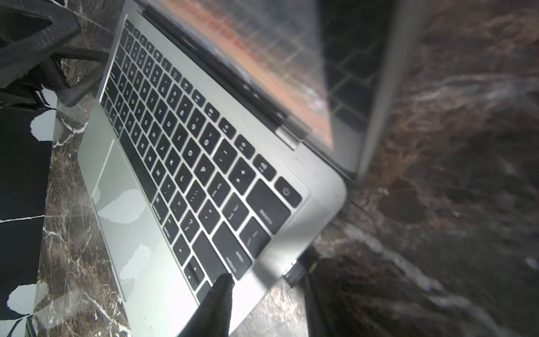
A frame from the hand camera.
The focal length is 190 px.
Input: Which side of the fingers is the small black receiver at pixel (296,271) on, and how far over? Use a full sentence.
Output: To be in line with the small black receiver at pixel (296,271), the fingertips should slide 15 mm right.
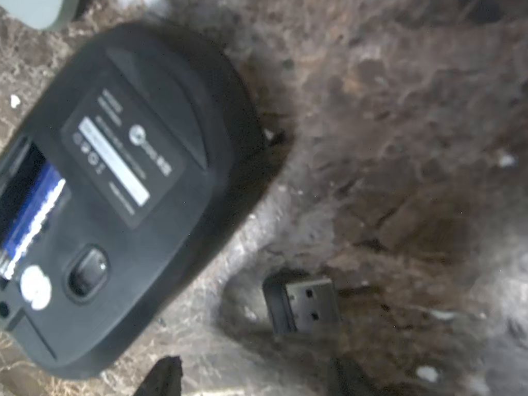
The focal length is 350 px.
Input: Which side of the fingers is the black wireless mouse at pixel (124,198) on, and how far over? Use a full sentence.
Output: To be in line with the black wireless mouse at pixel (124,198), the fingertips should slide 30 mm left.
